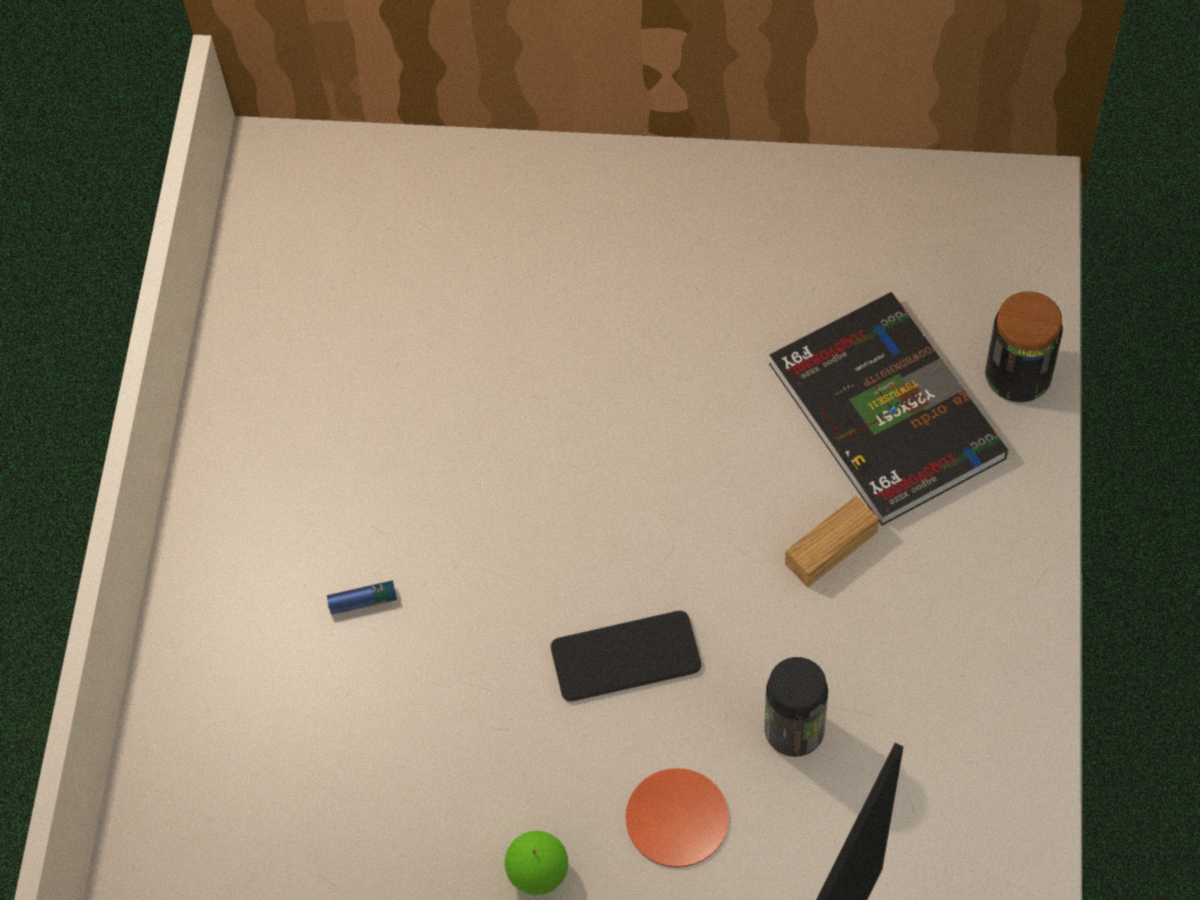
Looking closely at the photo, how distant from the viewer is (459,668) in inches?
100.10

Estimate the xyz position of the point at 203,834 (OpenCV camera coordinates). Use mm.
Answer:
(-392, 380, 2470)

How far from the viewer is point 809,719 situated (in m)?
2.394

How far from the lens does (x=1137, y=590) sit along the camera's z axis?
3492mm

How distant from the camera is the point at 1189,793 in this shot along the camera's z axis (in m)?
3.348

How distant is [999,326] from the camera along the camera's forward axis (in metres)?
2.570

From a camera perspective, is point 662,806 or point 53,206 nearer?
point 662,806

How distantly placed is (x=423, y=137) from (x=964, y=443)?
723 mm

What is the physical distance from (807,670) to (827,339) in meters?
0.443

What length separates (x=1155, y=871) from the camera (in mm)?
3299

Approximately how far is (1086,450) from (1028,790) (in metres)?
1.226

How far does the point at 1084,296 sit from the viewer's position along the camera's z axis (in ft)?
12.214

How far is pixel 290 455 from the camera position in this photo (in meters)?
2.668

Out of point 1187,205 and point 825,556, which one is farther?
point 1187,205

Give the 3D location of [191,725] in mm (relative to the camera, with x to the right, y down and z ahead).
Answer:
(-413, 279, 2526)

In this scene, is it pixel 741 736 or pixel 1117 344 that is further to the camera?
pixel 1117 344

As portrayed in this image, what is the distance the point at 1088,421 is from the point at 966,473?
3.502 feet

